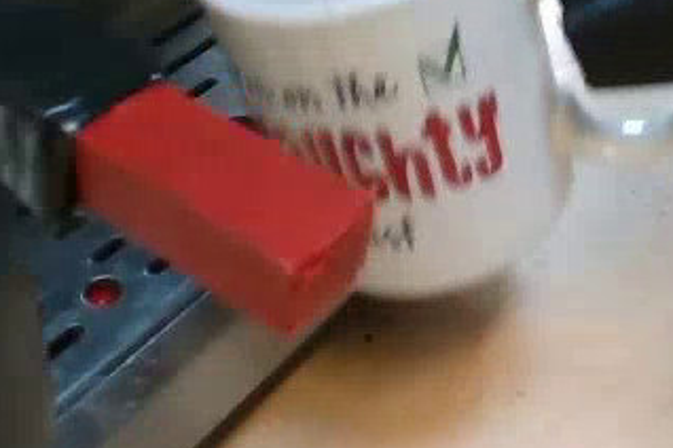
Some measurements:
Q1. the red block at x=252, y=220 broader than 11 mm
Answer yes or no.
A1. Yes

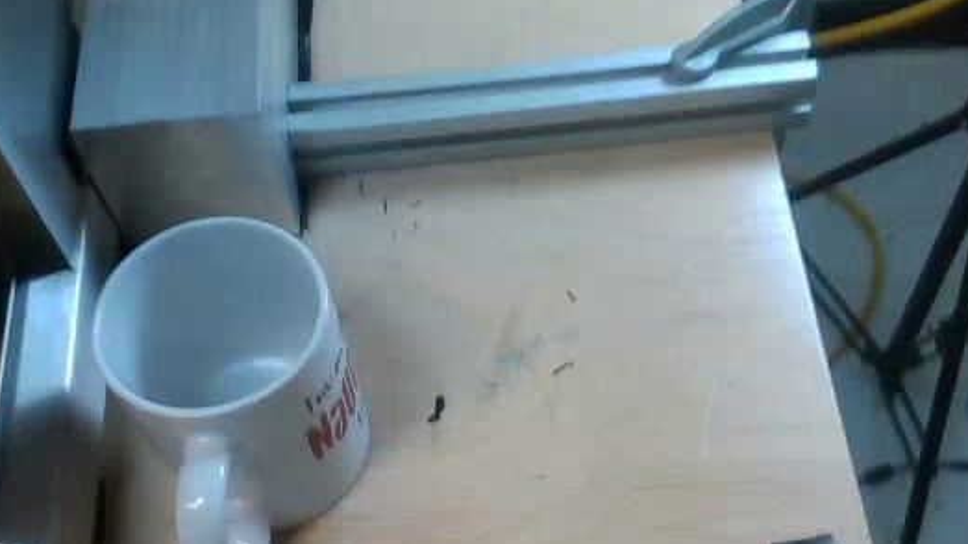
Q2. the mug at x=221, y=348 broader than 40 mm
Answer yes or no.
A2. Yes

